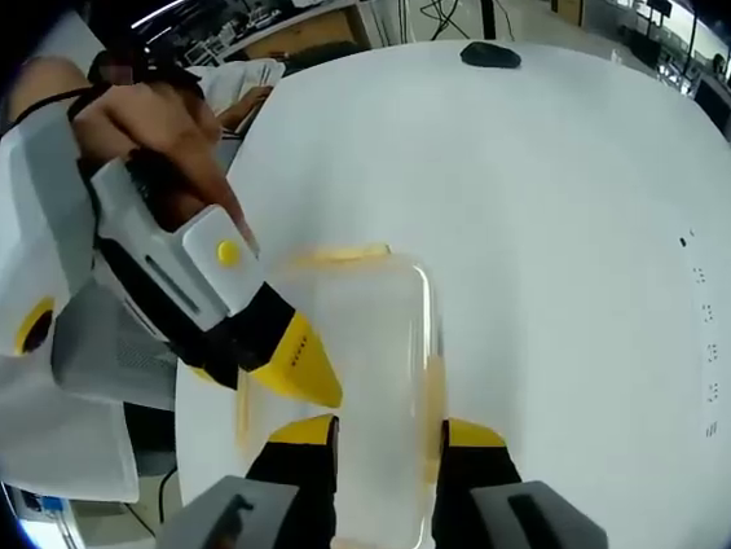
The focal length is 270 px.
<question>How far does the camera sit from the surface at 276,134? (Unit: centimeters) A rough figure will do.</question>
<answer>37 centimeters</answer>
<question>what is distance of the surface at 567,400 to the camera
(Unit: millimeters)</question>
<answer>142 millimeters</answer>
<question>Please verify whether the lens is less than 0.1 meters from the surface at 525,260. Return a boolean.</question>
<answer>false</answer>
